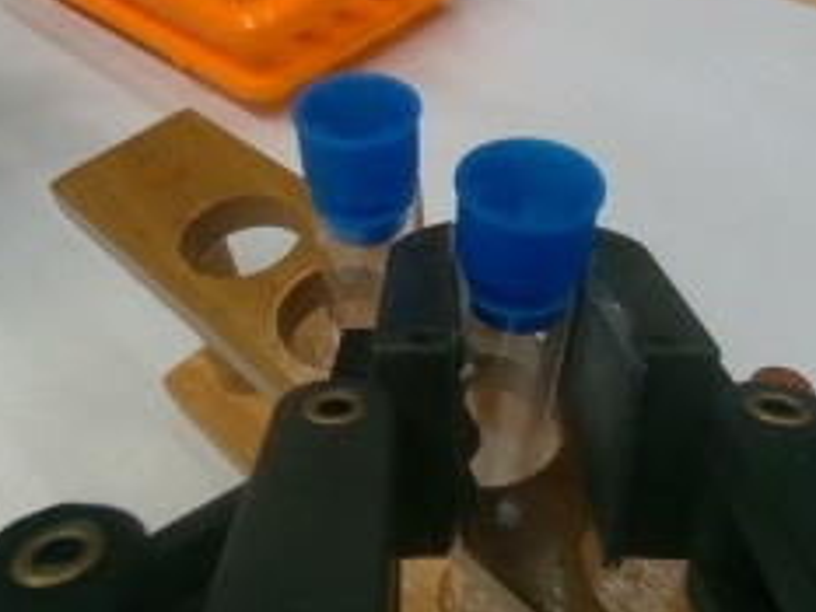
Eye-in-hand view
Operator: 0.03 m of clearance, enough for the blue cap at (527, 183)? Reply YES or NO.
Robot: YES
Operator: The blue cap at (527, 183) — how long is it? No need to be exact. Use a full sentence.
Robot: Based on the photo, the length of the blue cap at (527, 183) is estimated at 0.02 m.
